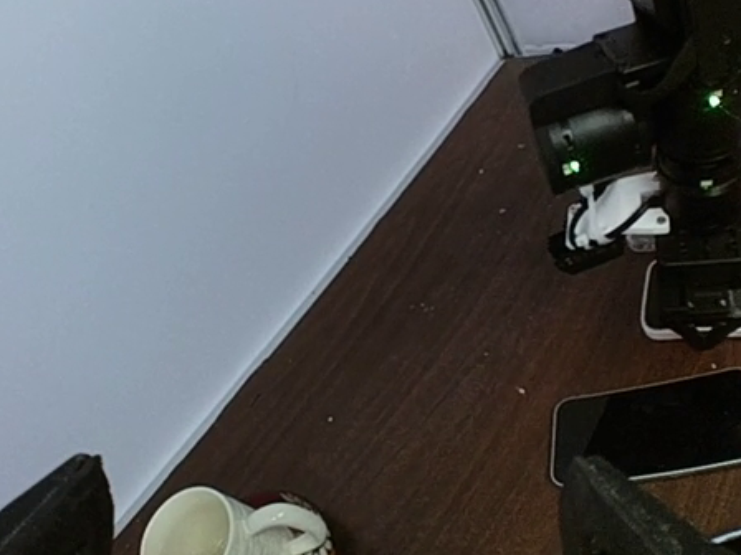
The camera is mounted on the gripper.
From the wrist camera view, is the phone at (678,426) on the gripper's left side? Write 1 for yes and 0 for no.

0

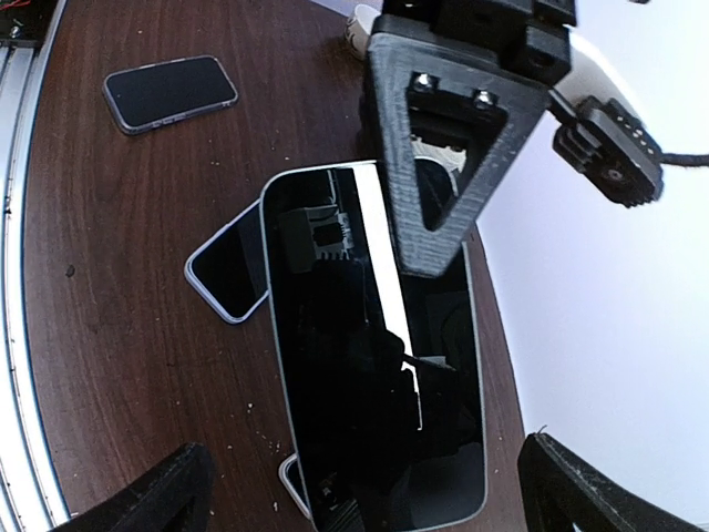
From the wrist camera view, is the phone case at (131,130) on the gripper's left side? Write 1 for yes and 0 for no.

1

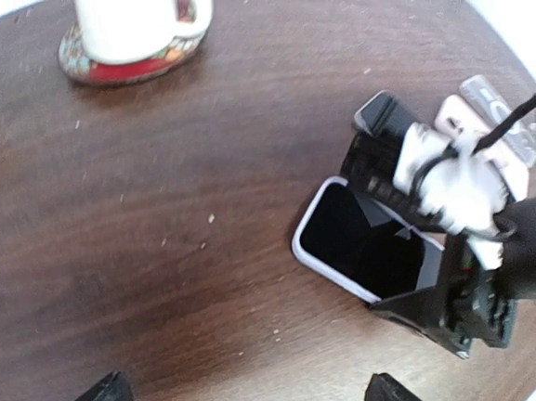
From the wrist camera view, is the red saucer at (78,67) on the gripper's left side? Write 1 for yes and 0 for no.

1

